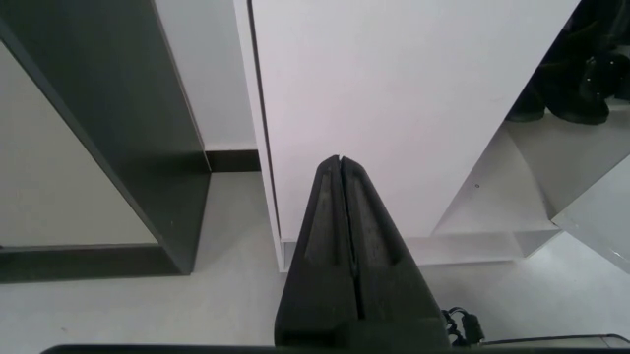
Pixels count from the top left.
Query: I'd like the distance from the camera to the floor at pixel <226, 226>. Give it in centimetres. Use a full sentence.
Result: The range from the camera to the floor at pixel <226, 226> is 60.0 centimetres.
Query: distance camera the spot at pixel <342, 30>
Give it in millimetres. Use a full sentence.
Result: The z-distance from the camera to the spot at pixel <342, 30> is 213 millimetres.
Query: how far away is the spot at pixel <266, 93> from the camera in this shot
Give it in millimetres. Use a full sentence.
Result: From where the picture was taken, the spot at pixel <266, 93> is about 251 millimetres away.
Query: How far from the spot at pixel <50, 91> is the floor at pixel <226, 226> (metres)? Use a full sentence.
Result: The floor at pixel <226, 226> and the spot at pixel <50, 91> sit about 0.389 metres from each other.
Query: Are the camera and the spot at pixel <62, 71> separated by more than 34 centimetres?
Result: no
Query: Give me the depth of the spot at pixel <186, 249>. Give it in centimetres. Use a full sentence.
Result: The estimated depth of the spot at pixel <186, 249> from the camera is 51.7 centimetres.
